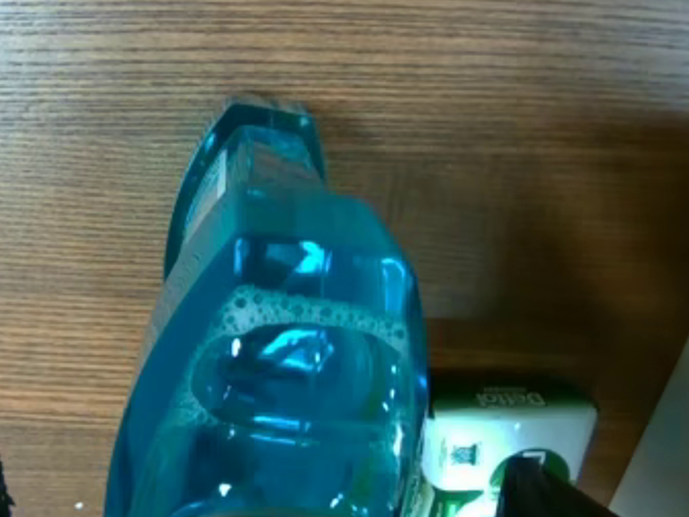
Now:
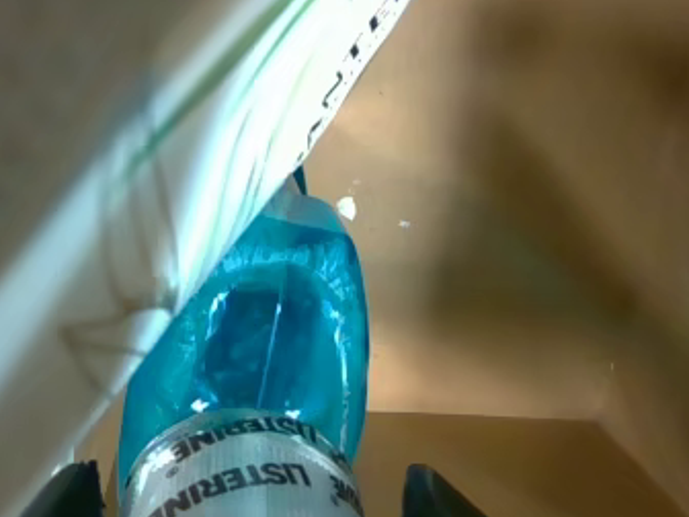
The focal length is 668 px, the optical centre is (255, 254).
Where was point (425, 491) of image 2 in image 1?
on the gripper
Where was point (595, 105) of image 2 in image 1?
out of view
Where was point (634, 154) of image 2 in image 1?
out of view
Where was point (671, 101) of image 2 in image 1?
out of view
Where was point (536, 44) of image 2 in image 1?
out of view
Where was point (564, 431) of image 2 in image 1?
out of view
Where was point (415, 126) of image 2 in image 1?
out of view
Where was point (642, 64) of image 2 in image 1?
out of view
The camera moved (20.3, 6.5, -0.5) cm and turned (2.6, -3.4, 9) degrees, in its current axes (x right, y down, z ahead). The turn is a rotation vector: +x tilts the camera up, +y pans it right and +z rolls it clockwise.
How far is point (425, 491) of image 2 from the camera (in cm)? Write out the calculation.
Match in image 1: it moves with the camera, so can't triangulate
Depth ≈ 8.0 cm
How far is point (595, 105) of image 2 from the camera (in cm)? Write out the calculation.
Match in image 1: out of view, so can't triangulate
Depth ≈ 21.9 cm
